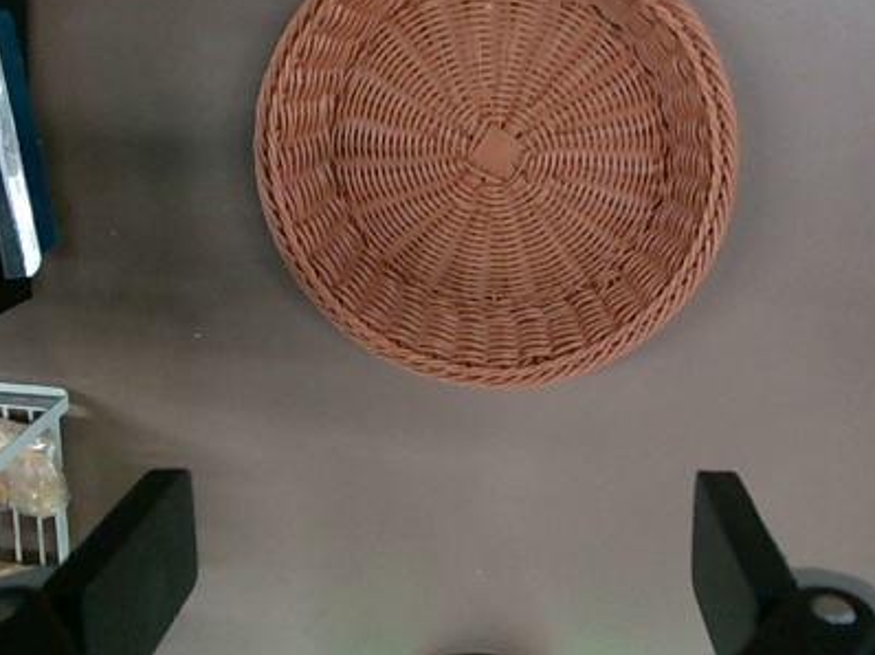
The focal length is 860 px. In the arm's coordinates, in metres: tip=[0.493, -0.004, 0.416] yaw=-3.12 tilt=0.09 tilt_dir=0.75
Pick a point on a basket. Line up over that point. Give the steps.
Basket: pixel (497, 146)
Where the gripper would land: (534, 150)
Error right in the picture ≈ -0.024 m
Error up in the picture ≈ 0.004 m
Picture right, in the arm's axes = (cos(yaw), sin(yaw)) = (cos(-3.12), sin(-3.12)) = (-1.000, -0.022)
Picture up, in the arm's axes = (-sin(yaw), cos(yaw)) = (0.022, -1.000)
Move = error right × picture right + error up × picture up = -0.024 × (-1.000, -0.022) + 0.004 × (0.022, -1.000) = (0.024, -0.003) m
Goal = tip + move = (0.493, -0.004) + (0.024, -0.003) = (0.517, -0.007) m
Distance to move = √(0.024² + (-0.003)²) = 0.024 m
Already lined up (within 0.02 m)? 0.024 ≥ 0.02, so no
